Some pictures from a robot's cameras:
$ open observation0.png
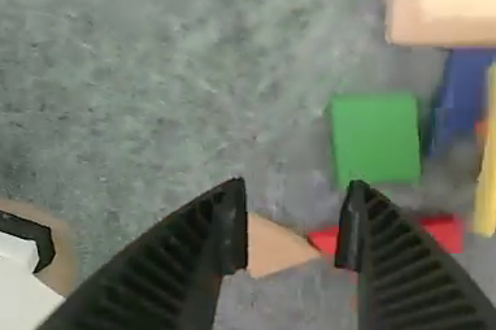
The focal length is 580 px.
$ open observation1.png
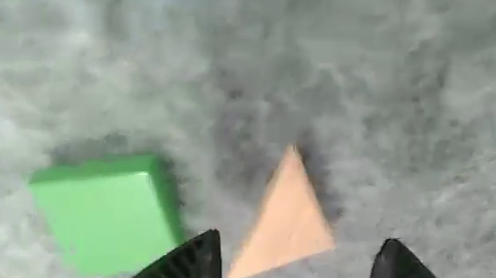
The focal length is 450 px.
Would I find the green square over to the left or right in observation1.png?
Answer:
Left.
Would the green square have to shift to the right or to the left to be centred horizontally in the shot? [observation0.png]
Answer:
Left.
